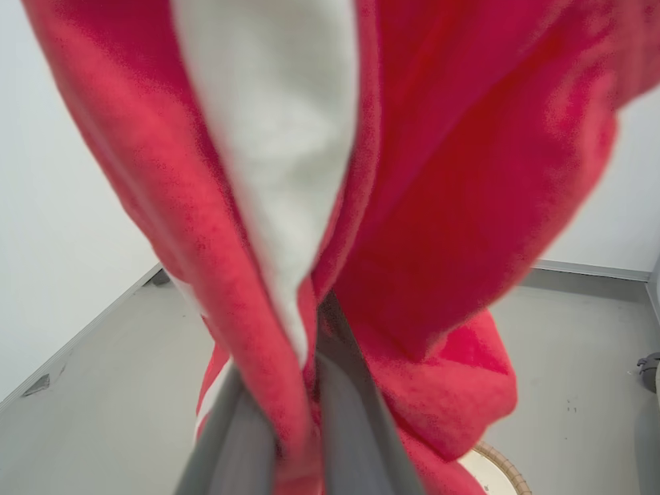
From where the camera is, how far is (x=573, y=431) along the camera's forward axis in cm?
54.9

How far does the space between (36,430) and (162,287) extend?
1.270 feet

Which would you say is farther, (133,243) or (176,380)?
(133,243)

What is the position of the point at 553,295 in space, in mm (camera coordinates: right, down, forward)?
(412, 90, 769)

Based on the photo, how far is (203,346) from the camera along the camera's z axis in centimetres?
74.0

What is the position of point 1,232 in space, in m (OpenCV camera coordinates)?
(-0.498, -0.023, 0.538)

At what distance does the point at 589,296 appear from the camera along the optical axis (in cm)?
75.7

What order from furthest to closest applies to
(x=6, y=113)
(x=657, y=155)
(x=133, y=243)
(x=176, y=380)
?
(x=133, y=243), (x=176, y=380), (x=657, y=155), (x=6, y=113)

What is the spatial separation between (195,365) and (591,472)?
1.984ft

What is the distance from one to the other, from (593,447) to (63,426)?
2.600ft

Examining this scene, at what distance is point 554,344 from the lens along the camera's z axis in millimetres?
675

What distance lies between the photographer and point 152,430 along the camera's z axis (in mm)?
600

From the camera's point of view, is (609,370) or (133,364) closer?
(609,370)

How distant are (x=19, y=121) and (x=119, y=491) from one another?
1.861 feet

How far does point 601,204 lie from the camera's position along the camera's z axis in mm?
649

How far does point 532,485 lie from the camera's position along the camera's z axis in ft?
1.624

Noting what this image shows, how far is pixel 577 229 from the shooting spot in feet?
2.233
